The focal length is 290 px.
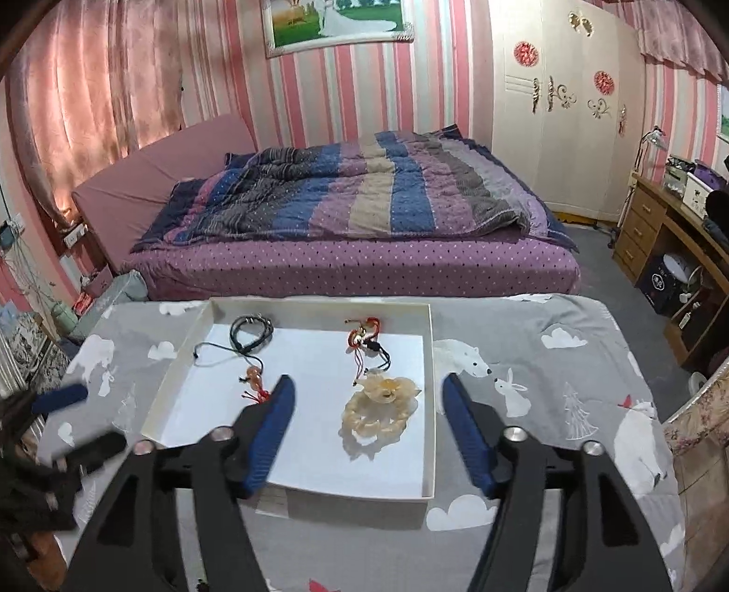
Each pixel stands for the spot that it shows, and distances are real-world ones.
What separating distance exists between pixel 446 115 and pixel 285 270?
2.230 metres

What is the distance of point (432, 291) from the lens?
1021 mm

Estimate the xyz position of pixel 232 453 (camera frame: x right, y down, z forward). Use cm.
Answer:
(-4.1, 4.8, 7.1)

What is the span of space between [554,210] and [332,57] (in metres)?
2.404

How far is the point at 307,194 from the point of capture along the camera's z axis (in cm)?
131.5

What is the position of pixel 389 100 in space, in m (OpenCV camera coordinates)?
(0.227, -1.788, 2.173)

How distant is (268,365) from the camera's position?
1.138 feet

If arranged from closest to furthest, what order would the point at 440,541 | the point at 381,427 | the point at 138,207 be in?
the point at 440,541 < the point at 381,427 < the point at 138,207

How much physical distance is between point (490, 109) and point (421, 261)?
5.505 ft

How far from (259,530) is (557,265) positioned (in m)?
1.125

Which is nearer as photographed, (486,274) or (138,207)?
(486,274)

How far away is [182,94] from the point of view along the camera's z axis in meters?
1.494

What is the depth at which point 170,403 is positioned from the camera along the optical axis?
0.292 m

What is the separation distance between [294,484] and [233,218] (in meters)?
1.206

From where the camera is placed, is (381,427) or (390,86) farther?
(390,86)

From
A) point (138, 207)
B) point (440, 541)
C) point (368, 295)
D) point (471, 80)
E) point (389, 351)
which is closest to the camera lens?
point (440, 541)

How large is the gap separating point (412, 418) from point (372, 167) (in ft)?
4.835

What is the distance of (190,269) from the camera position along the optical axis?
109.0 cm

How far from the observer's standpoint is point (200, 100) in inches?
68.40

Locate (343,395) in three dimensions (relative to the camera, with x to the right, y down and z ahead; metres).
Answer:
(-0.024, 0.113, 0.311)

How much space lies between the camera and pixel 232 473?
0.063 metres

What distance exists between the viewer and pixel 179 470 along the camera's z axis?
0.195 ft

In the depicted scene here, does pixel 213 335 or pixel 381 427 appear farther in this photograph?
pixel 213 335
